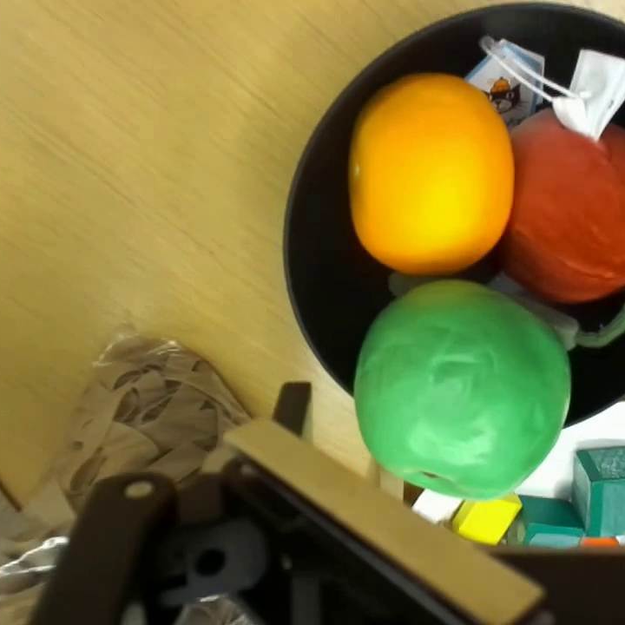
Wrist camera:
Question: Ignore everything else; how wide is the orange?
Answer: About 0.060 m across.

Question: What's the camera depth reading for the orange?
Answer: Its depth is about 0.218 m.

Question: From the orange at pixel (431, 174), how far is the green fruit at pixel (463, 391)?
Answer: My estimate is 0.075 m.

